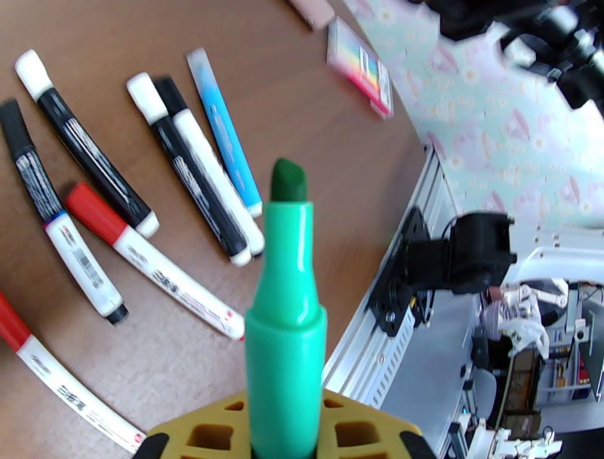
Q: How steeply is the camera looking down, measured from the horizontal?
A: 43°
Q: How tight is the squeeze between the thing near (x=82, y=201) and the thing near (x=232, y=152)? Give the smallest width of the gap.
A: 6.5 cm
